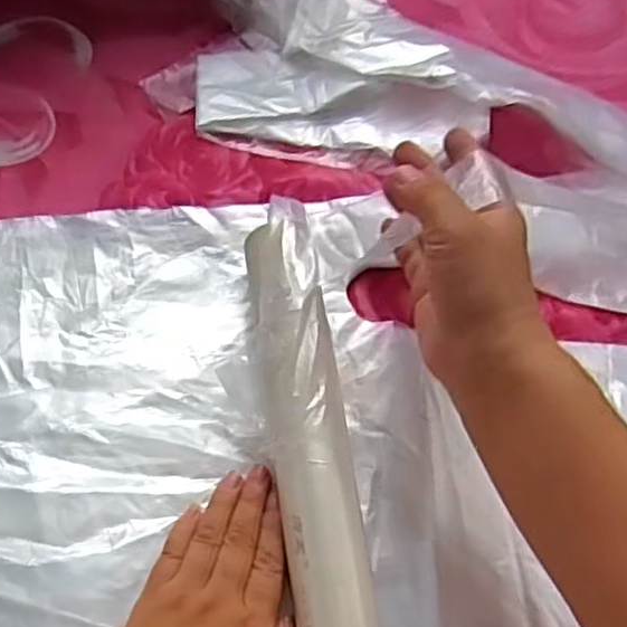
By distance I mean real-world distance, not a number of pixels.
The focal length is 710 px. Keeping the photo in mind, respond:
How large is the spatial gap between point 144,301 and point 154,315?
0.01 metres

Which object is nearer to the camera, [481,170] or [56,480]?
[56,480]

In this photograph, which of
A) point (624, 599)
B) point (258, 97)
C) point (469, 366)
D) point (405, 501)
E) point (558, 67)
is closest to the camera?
point (624, 599)

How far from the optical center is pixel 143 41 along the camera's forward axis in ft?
1.70

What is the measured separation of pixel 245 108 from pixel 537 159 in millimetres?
191

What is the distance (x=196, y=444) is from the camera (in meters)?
0.38

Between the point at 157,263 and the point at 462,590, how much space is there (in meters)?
0.25

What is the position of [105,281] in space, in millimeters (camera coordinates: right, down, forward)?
(-124, -19, 417)

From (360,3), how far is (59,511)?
1.308ft

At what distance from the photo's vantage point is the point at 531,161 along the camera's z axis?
1.696 feet

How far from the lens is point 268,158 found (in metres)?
0.48

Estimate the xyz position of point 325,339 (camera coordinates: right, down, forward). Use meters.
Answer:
(0.005, 0.015, 0.389)

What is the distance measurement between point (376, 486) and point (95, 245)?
0.712 feet

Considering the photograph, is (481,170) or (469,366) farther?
(481,170)

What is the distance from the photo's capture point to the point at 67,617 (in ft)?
1.06

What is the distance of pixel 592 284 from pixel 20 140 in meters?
0.36

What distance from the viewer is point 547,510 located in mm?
316

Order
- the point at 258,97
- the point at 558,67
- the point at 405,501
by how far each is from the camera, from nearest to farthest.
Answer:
the point at 405,501 < the point at 258,97 < the point at 558,67

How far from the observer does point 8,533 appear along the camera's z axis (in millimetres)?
333

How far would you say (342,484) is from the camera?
1.158 feet

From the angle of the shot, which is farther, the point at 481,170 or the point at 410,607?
the point at 481,170

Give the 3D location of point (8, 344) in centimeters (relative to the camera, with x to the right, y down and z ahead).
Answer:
(-17.6, 1.7, 39.0)

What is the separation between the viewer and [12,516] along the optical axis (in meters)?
0.34
